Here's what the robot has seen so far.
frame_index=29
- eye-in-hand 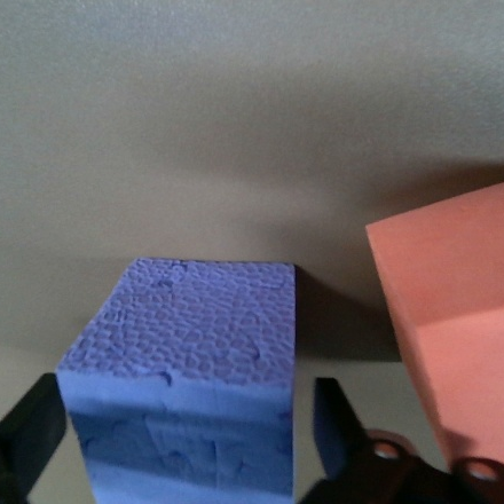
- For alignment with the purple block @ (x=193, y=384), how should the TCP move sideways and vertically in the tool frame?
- Right by 0.004m, up by 0.031m.
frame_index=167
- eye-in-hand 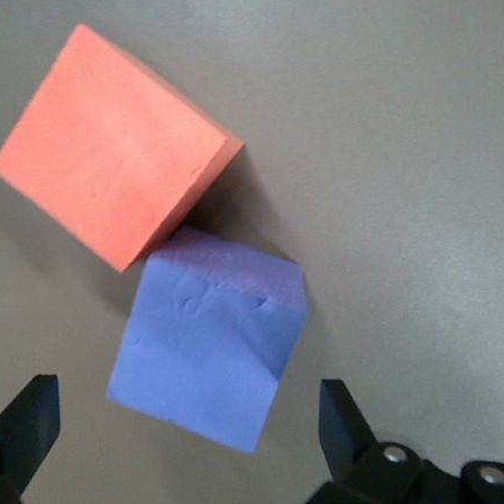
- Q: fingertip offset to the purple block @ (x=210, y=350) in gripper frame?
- Right by 0.008m, up by 0.022m, back by 0.005m.
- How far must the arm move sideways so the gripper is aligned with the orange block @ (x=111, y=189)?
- Left by 0.026m.
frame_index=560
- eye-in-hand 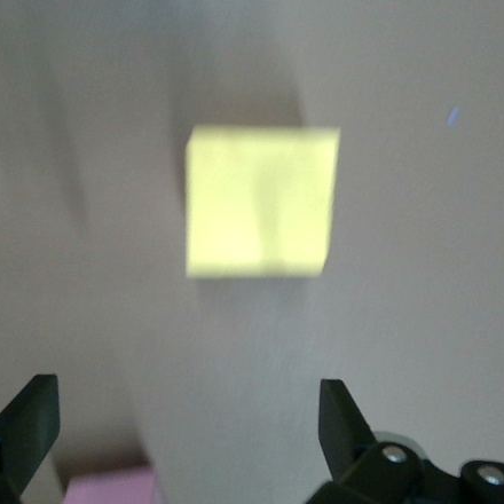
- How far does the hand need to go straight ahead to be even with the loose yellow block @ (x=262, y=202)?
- ~0.033m.
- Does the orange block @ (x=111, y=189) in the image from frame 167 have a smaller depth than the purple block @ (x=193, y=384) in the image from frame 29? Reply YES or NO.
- NO.
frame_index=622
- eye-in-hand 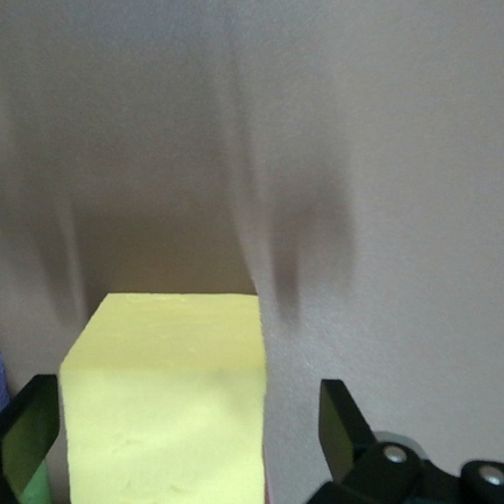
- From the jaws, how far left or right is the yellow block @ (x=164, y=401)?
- Left by 0.005m.
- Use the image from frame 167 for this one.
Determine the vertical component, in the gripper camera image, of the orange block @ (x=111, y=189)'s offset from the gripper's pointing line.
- Up by 0.078m.
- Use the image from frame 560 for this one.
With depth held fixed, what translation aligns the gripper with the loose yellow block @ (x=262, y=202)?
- Right by 0.030m, up by 0.073m.
